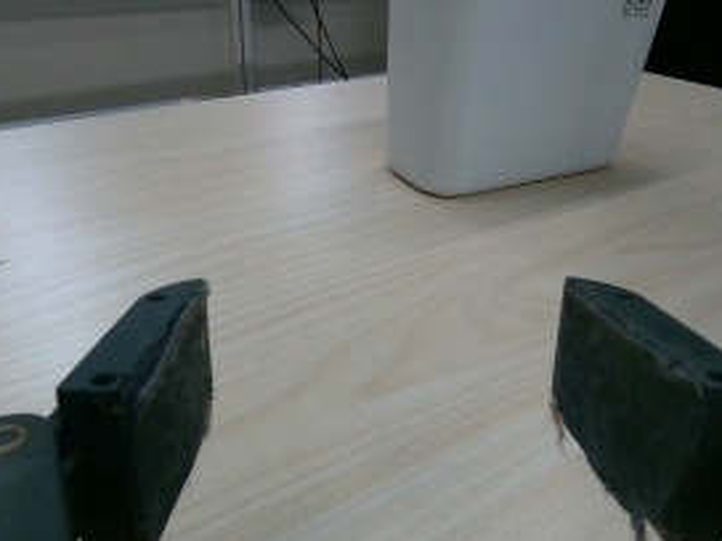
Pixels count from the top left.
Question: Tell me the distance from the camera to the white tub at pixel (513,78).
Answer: 291 mm

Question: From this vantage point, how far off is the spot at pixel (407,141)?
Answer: 321 mm

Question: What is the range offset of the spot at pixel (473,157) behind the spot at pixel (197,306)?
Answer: 219 mm

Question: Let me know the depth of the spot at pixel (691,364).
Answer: 70 mm

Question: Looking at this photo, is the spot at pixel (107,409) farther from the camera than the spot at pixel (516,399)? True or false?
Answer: false

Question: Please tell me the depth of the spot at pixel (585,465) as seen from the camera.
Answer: 169 mm

